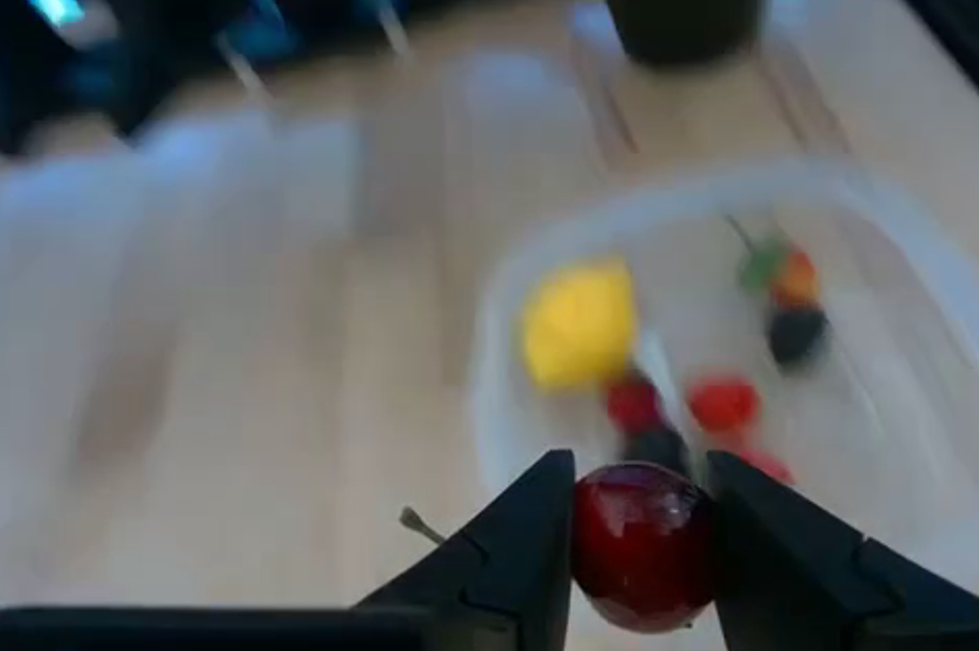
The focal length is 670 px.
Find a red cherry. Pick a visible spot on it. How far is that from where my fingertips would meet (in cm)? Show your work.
Where the fingertips would meet: at (643, 485), depth ~ 11.0 cm
Red cherry: at (641, 560), depth ~ 9.0 cm
Forward = object depth - fingertip depth = 9.0 - 11.0 = -2.0 cm
Right of the fingertips ~ -0.2 cm
Down from the fingertips ~ 0.7 cm
Total distance = sqrt(forward**2 + right**2 + down**2) = sqrt((-2.0)**2 + (-0.2)**2 + 0.7**2) = 2.1 cm
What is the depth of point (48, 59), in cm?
26.7
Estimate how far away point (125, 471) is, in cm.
31.1
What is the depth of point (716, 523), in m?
0.093
